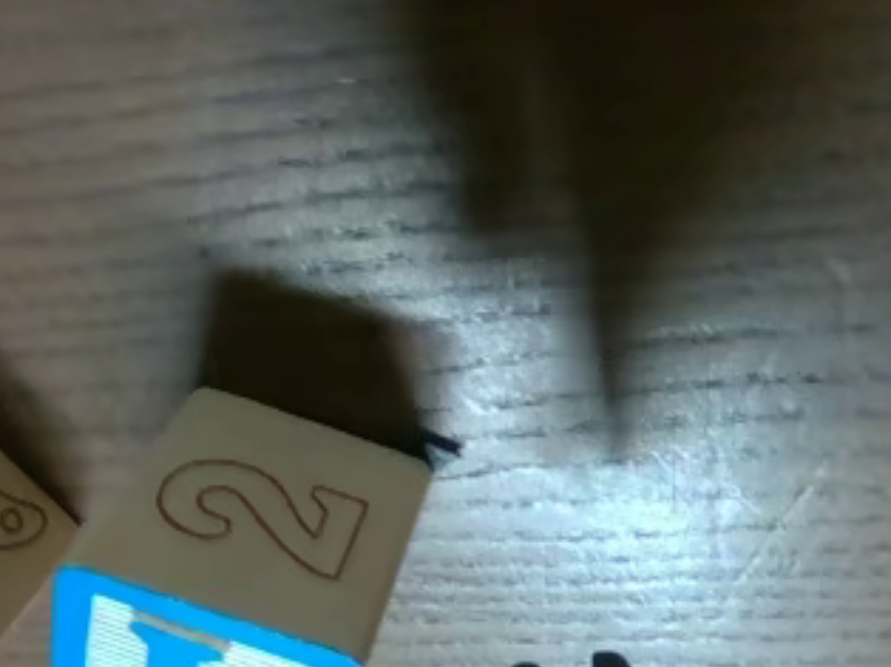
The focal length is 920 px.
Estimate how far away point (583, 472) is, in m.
0.110
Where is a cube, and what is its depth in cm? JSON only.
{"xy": [231, 566], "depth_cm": 8.9}
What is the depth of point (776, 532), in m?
0.113
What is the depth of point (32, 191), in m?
0.095
